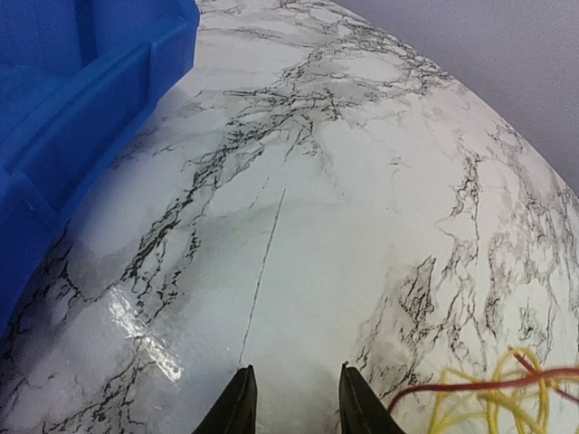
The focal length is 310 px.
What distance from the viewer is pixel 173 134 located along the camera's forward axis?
0.146 metres

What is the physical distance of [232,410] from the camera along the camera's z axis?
66mm

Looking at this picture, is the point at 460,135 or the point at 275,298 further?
the point at 460,135

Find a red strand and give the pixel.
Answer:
(470,386)

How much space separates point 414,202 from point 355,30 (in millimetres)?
256

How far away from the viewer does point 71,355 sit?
8.1 cm

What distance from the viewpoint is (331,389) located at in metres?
0.103

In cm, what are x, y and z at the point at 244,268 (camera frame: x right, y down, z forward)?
(-2.0, 1.8, 12.0)

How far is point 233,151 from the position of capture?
0.495 ft

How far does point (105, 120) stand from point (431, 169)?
0.628ft

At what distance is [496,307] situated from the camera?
147 mm

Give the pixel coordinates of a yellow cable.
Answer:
(492, 419)

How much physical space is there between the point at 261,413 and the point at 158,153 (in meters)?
0.124

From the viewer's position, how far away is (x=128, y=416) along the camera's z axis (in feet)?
0.256

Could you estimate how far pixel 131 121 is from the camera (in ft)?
0.360

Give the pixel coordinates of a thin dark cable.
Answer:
[271,234]

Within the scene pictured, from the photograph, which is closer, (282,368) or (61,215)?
(61,215)

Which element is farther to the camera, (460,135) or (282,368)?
(460,135)

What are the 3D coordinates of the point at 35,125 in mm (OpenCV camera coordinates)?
(-75, -28, 63)

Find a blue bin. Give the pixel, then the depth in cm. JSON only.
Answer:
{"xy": [73, 117], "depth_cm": 7.4}

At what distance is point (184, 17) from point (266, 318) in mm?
136
